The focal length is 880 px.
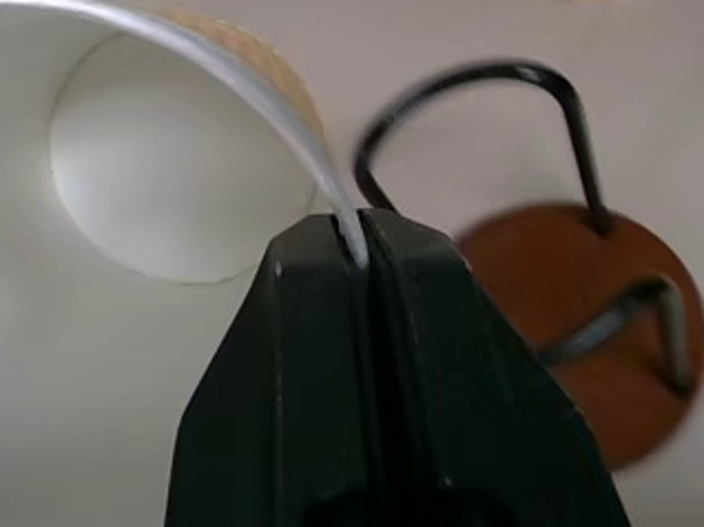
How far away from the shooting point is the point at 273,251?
3.29 inches

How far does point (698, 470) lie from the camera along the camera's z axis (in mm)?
313

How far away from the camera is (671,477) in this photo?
0.315m

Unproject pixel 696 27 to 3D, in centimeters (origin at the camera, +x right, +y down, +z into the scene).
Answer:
(14.0, -9.7, 36.5)

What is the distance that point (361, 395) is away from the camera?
0.228ft

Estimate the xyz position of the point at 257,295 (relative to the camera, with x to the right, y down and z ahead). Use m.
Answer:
(-0.008, 0.003, 0.078)

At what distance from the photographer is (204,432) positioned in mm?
67

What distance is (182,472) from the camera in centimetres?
6.5

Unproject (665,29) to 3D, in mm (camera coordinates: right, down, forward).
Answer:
(129, -97, 368)

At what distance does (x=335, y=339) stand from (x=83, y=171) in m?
0.103

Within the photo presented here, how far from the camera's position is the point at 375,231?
0.088 metres

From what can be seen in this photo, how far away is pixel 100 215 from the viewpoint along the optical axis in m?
0.163

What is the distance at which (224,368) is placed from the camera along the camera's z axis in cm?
7.1

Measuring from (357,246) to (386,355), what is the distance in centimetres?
1.6
